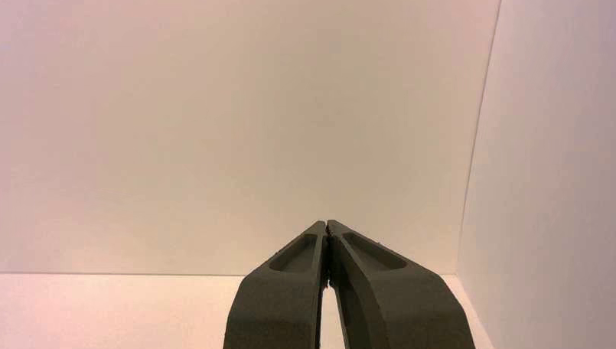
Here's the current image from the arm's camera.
In this photo, does the point at (29, 298) lie less than 0.4 metres from the point the shot was taken from? Write 1 for yes and 0 for no. Answer: 0
Compute the depth of the point at (195, 142) in camera coordinates. Reply in plain English. Answer: Roughly 0.522 metres from the viewpoint.
Could you figure out which of the point at (142, 53) and the point at (102, 246) is farther away? Reply in plain English. Answer: That's the point at (102, 246).
I'd like the distance from the camera to the point at (259, 138). Reply in plain English. Answer: About 0.518 metres from the camera.
